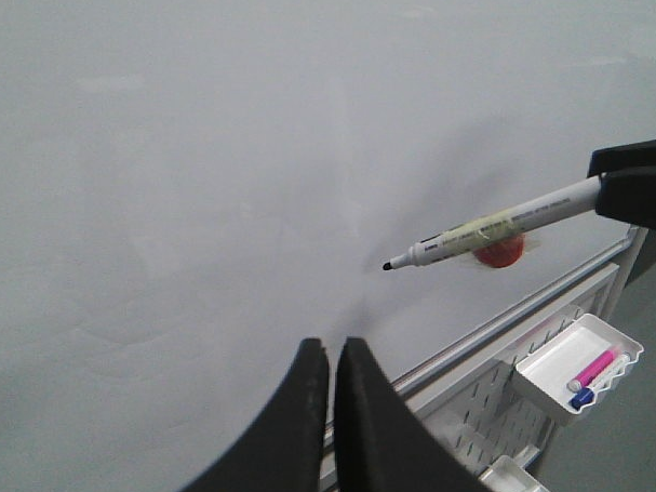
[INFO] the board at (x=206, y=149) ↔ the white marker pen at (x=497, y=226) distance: 15.3 centimetres
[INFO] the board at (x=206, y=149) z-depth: 22.2 centimetres
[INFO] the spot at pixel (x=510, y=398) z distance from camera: 70.7 centimetres
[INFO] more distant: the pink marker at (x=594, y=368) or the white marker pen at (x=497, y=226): The pink marker
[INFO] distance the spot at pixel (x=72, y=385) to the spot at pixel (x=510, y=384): 57.1 centimetres
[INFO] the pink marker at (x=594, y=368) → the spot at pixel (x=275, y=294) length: 55.7 centimetres
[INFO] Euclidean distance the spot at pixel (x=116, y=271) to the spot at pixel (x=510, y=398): 61.5 centimetres
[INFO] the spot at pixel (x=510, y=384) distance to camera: 67.8 centimetres
